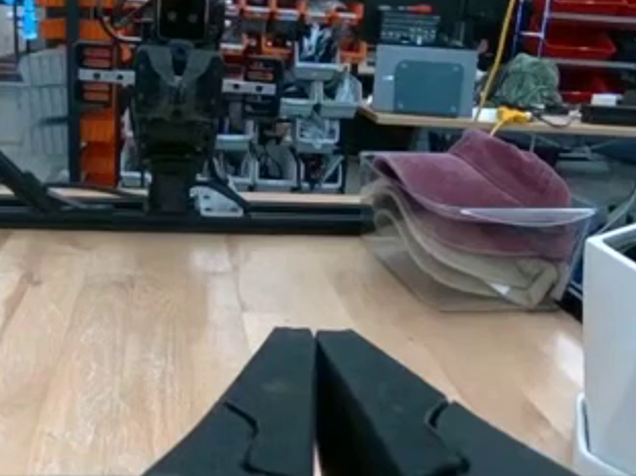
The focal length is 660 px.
Question: Depth estimate for the spot at (266, 450), please. (in centimeters) Return JSON.
Answer: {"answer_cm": 6}

Question: So how far away from us is the spot at (295, 13) in this picture? (in centimeters) Return JSON.
Answer: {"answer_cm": 237}

Question: Which is nearer to us in this shot, the spot at (477, 385) or the spot at (50, 144)? Return JSON.
Answer: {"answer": "spot at (477, 385)"}

Question: In this picture, how far from the camera is the spot at (78, 144)? (in centimeters) Return JSON.
Answer: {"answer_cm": 275}

Question: The spot at (172, 366) vs the spot at (43, 48), which is nearer the lens? Return JSON.
Answer: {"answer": "spot at (172, 366)"}

Question: What distance is there between the spot at (78, 144) and the spot at (477, 385)? (in centimeters) Return JSON.
Answer: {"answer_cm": 258}

